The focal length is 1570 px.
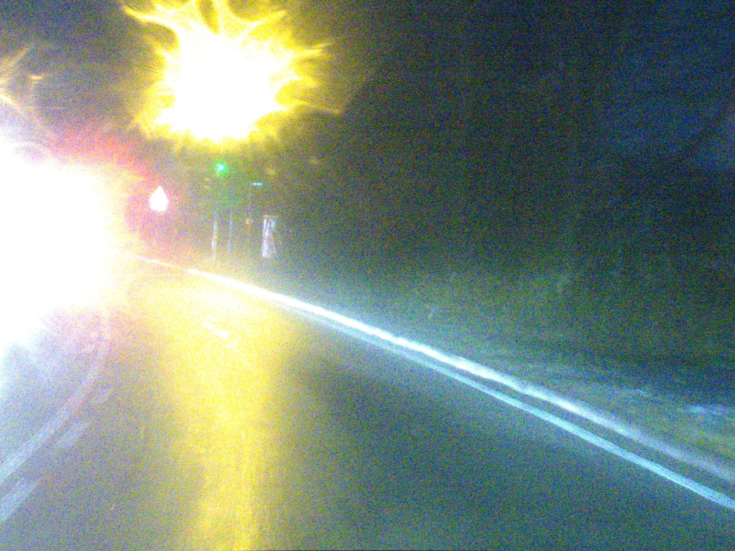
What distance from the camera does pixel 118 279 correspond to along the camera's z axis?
70794 millimetres

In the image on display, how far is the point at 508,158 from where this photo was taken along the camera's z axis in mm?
29517

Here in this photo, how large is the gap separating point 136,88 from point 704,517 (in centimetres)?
6367

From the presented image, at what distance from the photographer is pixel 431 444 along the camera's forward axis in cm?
1193

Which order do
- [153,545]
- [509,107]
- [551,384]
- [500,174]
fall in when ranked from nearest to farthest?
[153,545]
[551,384]
[500,174]
[509,107]

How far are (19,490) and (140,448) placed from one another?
2135 millimetres

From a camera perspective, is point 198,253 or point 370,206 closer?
point 370,206

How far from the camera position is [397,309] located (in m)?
28.1

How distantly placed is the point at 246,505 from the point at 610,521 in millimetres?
2062

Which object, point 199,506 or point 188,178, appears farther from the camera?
point 188,178

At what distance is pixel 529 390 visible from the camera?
51.1 ft

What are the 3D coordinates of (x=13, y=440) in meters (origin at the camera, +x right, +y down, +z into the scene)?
(-2.64, 1.22, 11.74)

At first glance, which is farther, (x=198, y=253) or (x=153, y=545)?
(x=198, y=253)

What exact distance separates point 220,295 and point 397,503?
62832mm

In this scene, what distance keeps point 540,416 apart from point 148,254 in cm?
5891

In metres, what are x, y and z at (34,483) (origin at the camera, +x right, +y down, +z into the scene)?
(-2.09, 1.30, 9.85)

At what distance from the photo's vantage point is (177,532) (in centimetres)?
830

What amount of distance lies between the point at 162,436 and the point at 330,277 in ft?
82.8

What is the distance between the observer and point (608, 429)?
12.7m

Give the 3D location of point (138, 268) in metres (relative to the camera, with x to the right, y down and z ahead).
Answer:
(-10.33, -0.30, 70.87)

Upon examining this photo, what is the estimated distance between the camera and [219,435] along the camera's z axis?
1211cm

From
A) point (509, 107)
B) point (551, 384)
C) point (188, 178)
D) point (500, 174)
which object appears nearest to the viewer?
point (551, 384)

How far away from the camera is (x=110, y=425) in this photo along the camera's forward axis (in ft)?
42.8
